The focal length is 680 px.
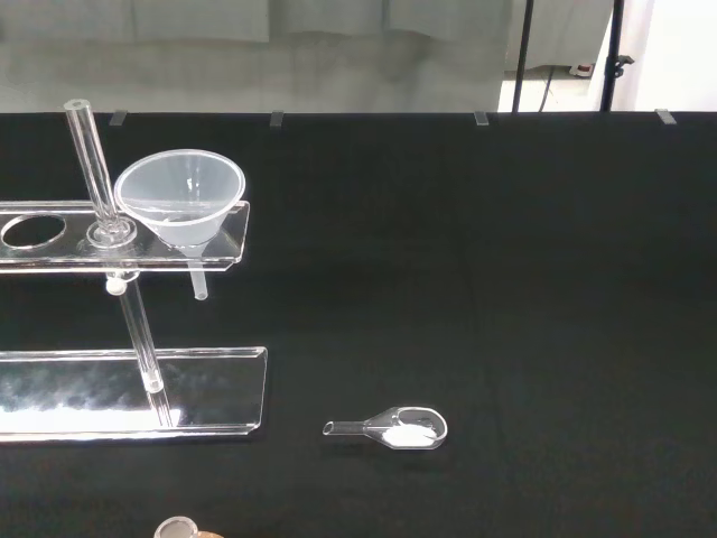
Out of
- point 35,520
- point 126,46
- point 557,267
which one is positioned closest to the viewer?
point 35,520

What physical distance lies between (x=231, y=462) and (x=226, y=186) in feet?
0.771

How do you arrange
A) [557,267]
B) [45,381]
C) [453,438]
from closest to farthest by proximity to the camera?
[453,438] < [45,381] < [557,267]

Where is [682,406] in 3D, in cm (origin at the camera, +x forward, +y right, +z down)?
(63.5, 29.5, 12.5)

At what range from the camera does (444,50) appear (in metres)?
1.225

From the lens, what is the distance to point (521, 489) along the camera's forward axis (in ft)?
1.853

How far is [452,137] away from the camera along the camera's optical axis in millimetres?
1008

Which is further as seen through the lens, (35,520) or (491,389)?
(491,389)

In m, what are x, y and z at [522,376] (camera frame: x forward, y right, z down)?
(0.658, 0.154, 0.102)

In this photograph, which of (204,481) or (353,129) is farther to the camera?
(353,129)

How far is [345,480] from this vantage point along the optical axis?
0.567m

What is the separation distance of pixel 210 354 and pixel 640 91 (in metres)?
1.109

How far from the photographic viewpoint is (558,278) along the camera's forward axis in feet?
2.521

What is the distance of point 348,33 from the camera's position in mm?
1201

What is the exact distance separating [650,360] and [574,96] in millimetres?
1565

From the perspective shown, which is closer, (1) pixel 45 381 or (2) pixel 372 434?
(2) pixel 372 434

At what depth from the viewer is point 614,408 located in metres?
0.631

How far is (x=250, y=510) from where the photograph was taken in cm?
54.5

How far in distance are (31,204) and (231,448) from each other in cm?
25.5

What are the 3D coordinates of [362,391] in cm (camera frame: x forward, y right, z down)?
(63.8, 0.1, 11.4)

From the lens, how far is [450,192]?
89.7 cm

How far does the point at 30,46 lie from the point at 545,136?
89.4 cm

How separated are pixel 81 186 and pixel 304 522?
1.839 feet
